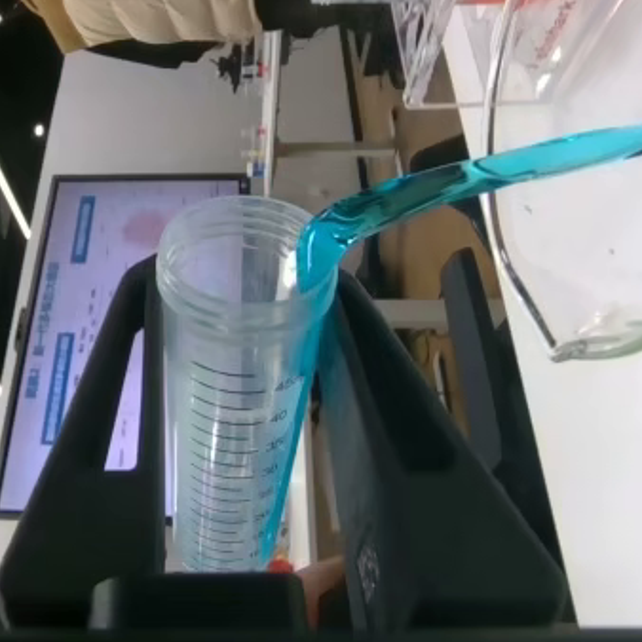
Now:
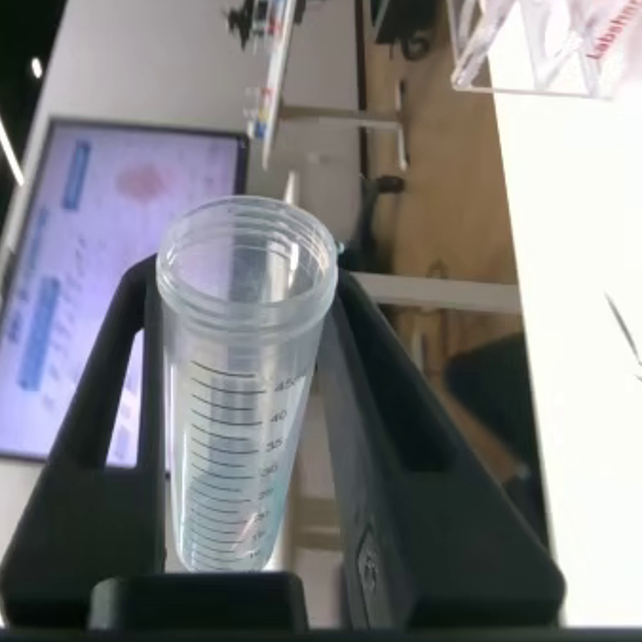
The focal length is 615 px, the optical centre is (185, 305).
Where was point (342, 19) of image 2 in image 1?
[330, 56]
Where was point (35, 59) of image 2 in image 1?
[38, 126]
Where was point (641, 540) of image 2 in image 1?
[639, 534]
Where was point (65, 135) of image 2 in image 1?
[69, 192]
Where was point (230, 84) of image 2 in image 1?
[225, 129]
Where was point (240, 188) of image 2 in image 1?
hidden
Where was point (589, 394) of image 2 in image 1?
[575, 391]
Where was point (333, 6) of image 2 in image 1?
[318, 45]
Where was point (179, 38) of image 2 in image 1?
[173, 89]
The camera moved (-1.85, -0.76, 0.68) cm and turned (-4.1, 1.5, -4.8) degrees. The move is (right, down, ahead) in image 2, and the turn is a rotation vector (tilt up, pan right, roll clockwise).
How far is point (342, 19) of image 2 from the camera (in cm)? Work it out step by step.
Match in image 1: (330, 56)
Lens distortion: small
Corrected for the turn = (330, 56) rotated by (4.1, -1.5, 4.8) degrees = (340, 18)
Disparity in x = 340 - 342 = -2 px, too small to triangulate
Depth by eye ~ 417.1 cm
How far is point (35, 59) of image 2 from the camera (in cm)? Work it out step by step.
Match in image 1: (38, 126)
Lens distortion: small
Corrected for the turn = (38, 126) rotated by (4.1, -1.5, 4.8) degrees = (35, 63)
Disparity in y = 63 - 59 = 4 px, too small to triangulate
Depth by eye ~ 507.9 cm
